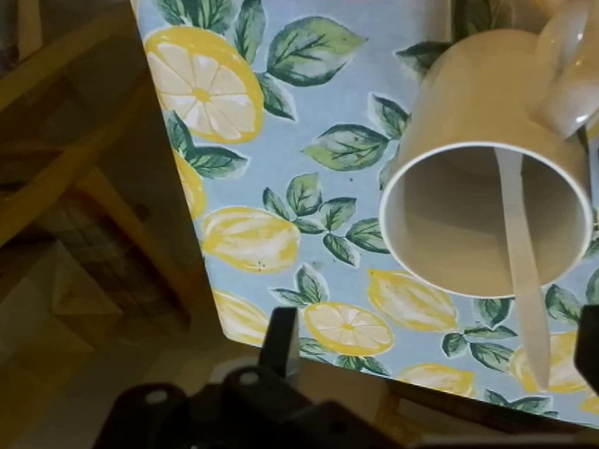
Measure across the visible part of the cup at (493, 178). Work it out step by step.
Actual size ≈ 12.2 cm
Edges: (471, 296), (521, 31)
Size in pixels = √((521 − 471)² + (296 − 31)²) = 270 px
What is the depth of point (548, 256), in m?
0.221
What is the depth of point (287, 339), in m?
0.133
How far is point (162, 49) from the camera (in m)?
0.309
